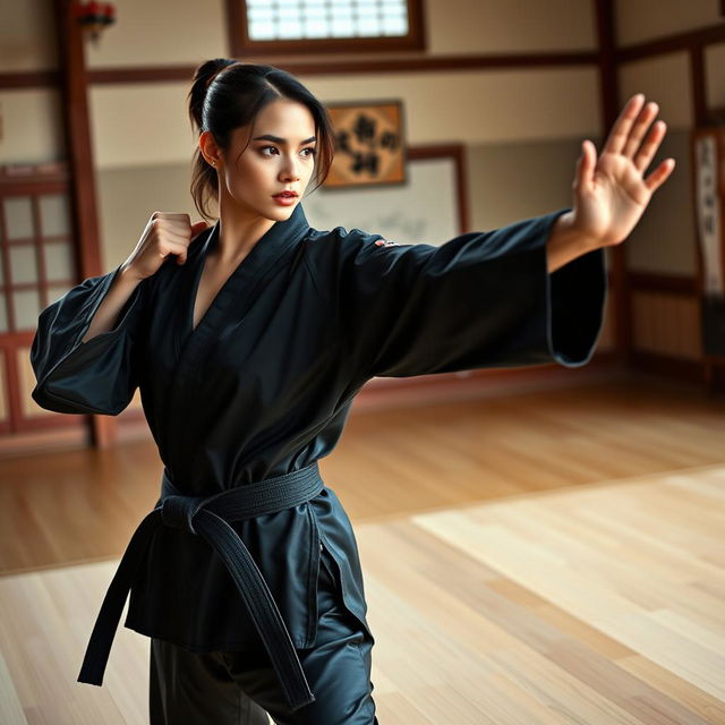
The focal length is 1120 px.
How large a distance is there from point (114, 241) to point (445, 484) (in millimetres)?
2597

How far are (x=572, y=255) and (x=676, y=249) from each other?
5.86 m

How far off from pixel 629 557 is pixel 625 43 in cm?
439

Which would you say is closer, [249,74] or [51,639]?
[249,74]

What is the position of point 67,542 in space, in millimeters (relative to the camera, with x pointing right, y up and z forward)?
(-1154, -702, 4395)

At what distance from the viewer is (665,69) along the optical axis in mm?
6789

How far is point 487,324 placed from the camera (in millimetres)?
1417

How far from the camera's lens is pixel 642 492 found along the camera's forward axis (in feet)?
15.0

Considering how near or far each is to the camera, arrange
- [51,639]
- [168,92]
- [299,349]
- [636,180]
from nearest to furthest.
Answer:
1. [636,180]
2. [299,349]
3. [51,639]
4. [168,92]

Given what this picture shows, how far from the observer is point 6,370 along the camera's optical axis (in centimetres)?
622

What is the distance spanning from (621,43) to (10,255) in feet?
13.1

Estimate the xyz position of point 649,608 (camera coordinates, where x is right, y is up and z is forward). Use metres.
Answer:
(0.84, -0.72, 3.27)

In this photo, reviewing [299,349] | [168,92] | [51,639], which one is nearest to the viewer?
[299,349]

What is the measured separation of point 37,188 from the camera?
20.4 feet

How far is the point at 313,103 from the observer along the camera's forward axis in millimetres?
1696

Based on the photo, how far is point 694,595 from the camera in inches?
132

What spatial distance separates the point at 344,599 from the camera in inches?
67.6

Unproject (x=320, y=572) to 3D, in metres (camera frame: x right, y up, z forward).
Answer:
(-0.07, -0.32, 1.73)

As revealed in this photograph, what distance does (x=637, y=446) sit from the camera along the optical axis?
5.43 metres

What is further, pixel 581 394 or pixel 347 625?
pixel 581 394

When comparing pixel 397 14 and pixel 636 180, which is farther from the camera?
pixel 397 14

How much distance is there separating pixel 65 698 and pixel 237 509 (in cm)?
151

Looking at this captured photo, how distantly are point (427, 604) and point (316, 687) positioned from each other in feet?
6.09
